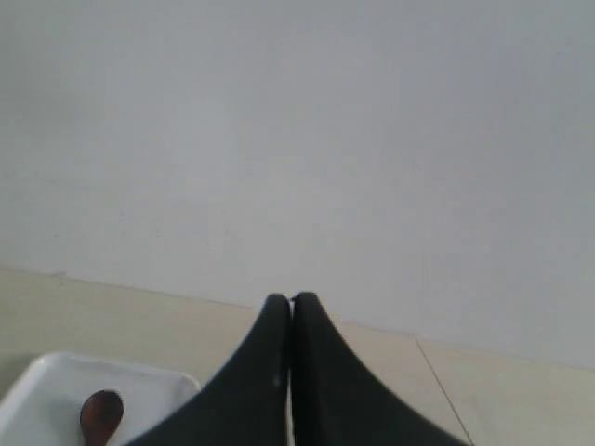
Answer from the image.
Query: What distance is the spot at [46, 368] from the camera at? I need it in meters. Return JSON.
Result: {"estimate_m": 0.535}
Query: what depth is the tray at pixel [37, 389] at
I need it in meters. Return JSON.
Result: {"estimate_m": 0.506}
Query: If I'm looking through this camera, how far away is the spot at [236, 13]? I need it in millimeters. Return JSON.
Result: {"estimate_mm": 575}
